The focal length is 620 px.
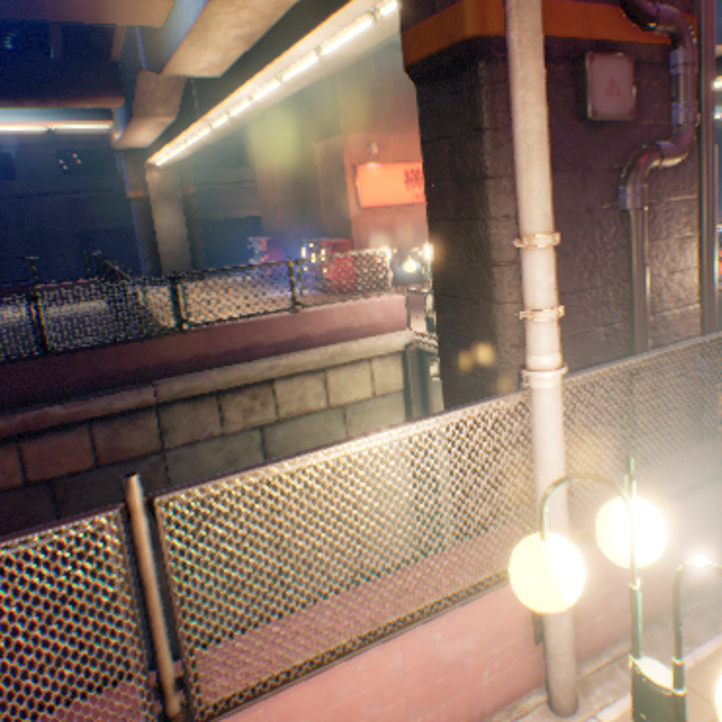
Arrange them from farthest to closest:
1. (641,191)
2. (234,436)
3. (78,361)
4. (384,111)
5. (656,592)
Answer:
(384,111) > (234,436) > (78,361) > (641,191) > (656,592)

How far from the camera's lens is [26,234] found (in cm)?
4162

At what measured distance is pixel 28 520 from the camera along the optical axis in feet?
42.9

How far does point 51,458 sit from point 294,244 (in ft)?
60.6

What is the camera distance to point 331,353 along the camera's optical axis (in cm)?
1467

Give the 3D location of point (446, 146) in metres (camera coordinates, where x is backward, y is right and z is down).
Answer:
(-5.92, 0.86, -2.13)

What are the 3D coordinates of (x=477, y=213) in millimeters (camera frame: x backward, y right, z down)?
(-5670, 1118, -1411)

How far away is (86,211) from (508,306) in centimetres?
4239

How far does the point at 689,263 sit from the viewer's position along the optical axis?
6.52 meters

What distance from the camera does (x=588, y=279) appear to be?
5942 millimetres

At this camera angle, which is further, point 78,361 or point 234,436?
point 234,436

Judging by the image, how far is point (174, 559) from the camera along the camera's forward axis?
3051 millimetres

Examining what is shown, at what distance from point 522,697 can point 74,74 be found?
23.9 meters

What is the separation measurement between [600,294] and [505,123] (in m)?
2.00

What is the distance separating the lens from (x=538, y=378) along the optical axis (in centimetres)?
363

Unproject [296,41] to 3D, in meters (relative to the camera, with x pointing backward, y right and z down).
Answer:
(-10.99, -1.11, -5.79)

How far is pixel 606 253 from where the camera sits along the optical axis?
235 inches

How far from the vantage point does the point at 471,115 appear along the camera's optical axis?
5431 mm

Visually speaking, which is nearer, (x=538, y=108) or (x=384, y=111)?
(x=538, y=108)

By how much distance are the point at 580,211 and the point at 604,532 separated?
4072 mm

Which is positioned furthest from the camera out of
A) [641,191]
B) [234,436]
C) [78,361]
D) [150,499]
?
[234,436]

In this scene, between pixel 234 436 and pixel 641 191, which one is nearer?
pixel 641 191

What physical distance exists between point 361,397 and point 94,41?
50.6 feet
